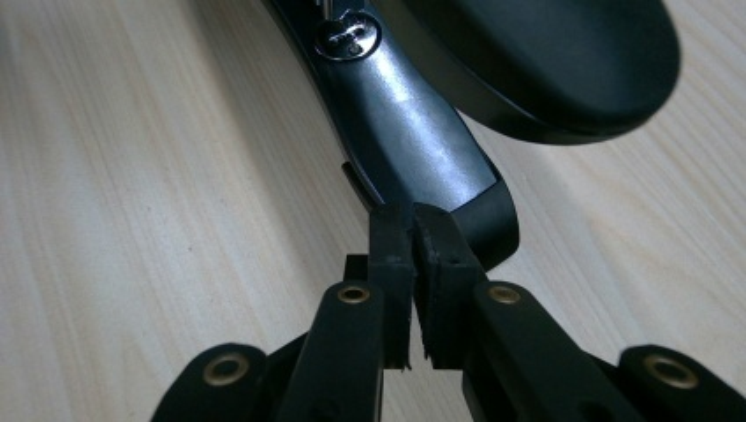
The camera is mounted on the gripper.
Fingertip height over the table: 3.7 cm
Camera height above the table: 14.6 cm
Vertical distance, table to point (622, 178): 0.0 cm
